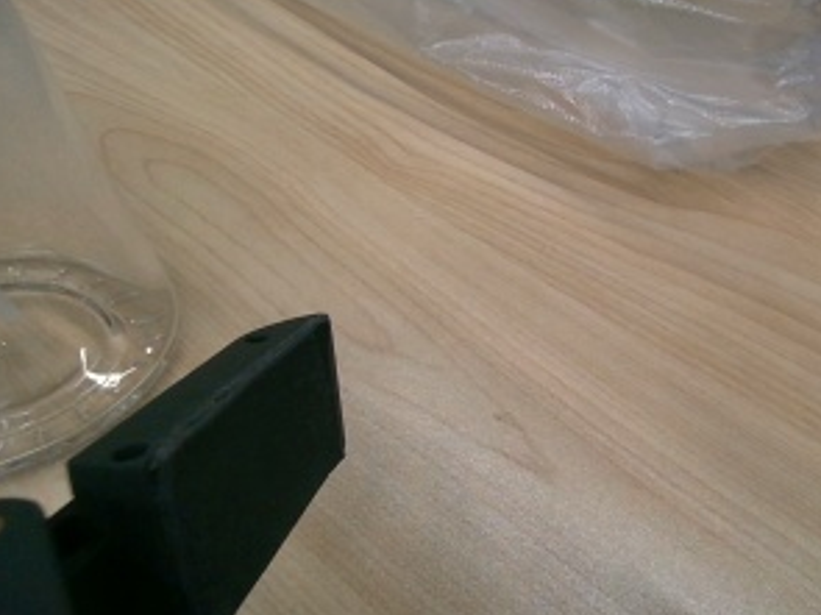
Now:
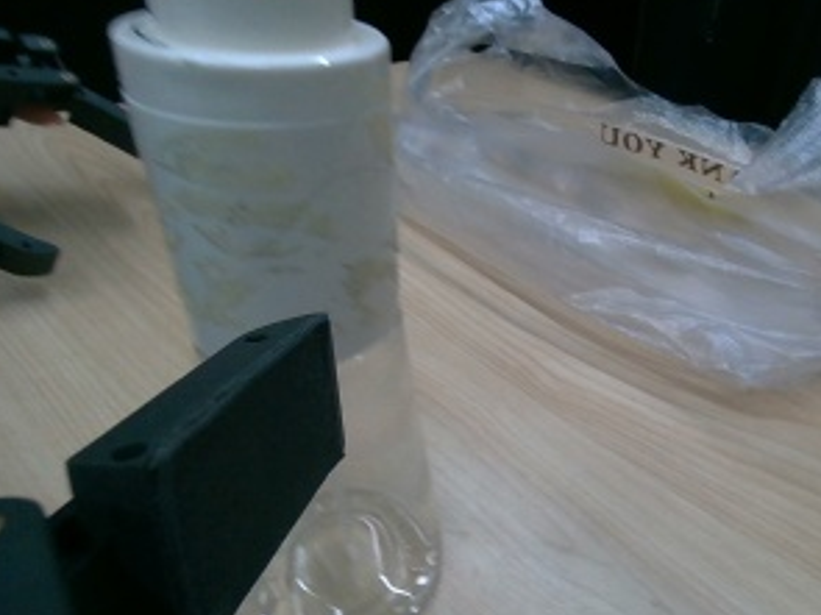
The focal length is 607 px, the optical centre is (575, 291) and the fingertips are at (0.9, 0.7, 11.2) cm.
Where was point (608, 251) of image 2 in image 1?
out of view
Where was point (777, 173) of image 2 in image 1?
out of view
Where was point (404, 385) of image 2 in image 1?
[178, 144]
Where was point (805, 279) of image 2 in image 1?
[745, 11]
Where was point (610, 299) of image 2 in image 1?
[484, 47]
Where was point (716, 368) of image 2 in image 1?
[621, 135]
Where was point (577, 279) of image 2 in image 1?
[441, 23]
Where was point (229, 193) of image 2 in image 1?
out of view
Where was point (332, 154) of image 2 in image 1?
out of view
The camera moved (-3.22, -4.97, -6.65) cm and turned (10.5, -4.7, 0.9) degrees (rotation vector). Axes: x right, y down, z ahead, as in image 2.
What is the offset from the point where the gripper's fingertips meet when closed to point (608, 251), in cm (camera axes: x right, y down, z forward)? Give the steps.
In image 1: out of view, so can't triangulate
Depth by eye ≈ 29.9 cm
Right of the camera = (x − centre x) × depth / focal length = (608 − 575) × 29.9 / 607 = 1.6 cm
Down from the camera = (y − centre y) × depth / focal length = (251 − 291) × 29.9 / 607 = -2.0 cm
Offset = (right, down, depth) − fingertips = (1.6, -2.0, 29.9) − (0.9, 0.7, 11.2) = (0.7, -2.7, 18.7) cm
If I closed now, would that point be between the fingertips? no
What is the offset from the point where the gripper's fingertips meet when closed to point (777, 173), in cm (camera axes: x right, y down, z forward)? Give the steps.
In image 1: out of view, so can't triangulate
Depth by eye ≈ 25.6 cm
Right of the camera = (x − centre x) × depth / focal length = (777 − 575) × 25.6 / 607 = 8.5 cm
Down from the camera = (y − centre y) × depth / focal length = (173 − 291) × 25.6 / 607 = -5.0 cm
Offset = (right, down, depth) − fingertips = (8.5, -5.0, 25.6) − (0.9, 0.7, 11.2) = (7.6, -5.7, 14.4) cm
If I closed now, would that point be between the fingertips? no
